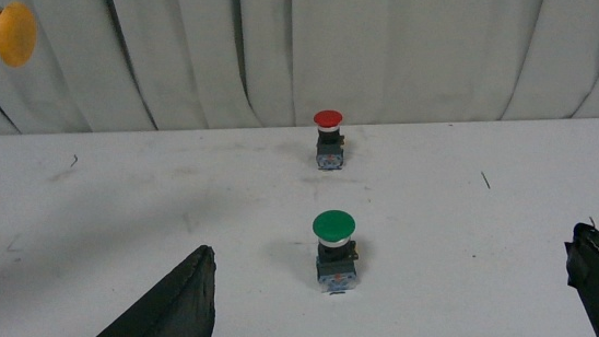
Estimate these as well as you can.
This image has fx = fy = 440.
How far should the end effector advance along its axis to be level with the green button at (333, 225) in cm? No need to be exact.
23 centimeters.

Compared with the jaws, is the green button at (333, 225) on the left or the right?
Left.

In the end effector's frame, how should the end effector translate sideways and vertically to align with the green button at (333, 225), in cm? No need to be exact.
Left by 1 centimeter, down by 19 centimeters.

